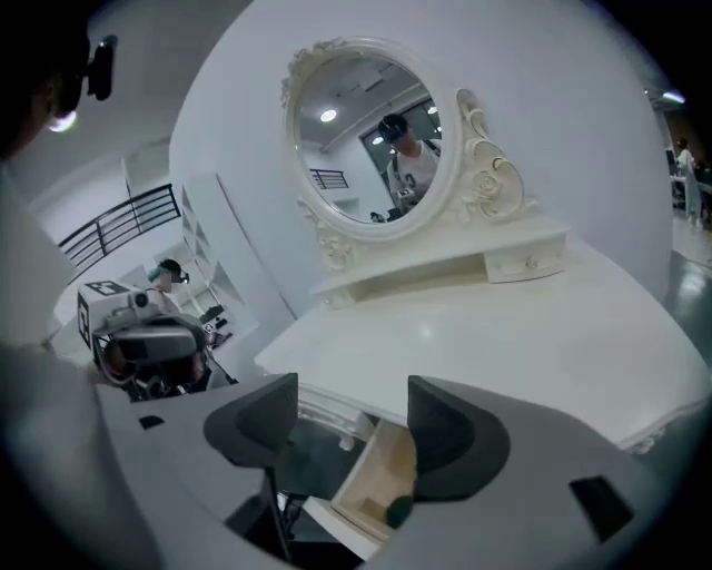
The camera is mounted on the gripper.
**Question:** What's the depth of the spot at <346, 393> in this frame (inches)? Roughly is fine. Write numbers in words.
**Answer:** Ten inches

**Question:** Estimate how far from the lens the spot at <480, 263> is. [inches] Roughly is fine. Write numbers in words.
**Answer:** Fourteen inches

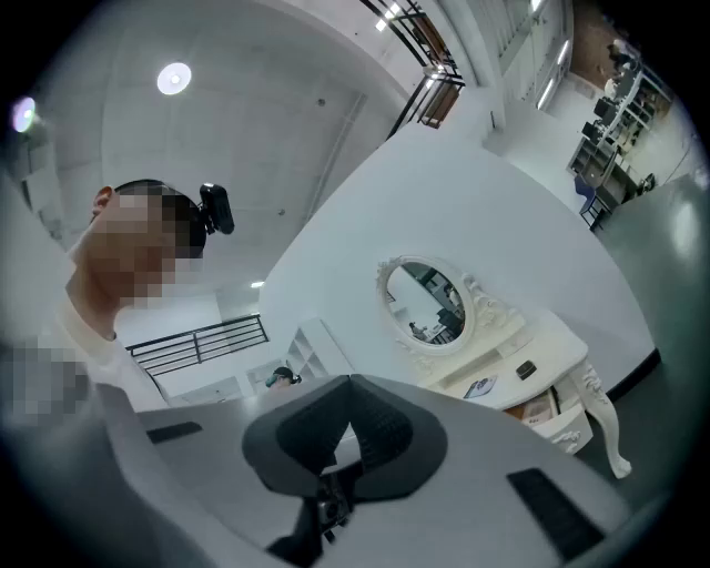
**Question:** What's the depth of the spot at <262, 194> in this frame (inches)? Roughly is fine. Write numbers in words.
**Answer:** One hundred forty inches

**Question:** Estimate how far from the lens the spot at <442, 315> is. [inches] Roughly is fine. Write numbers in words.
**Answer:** Thirty-eight inches

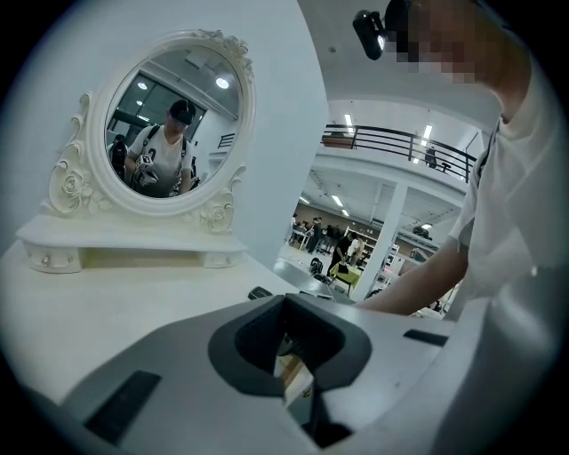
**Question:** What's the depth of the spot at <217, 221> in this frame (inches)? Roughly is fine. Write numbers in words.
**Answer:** Twenty-one inches

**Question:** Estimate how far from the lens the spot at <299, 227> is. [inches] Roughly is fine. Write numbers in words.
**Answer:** One hundred ninety-five inches

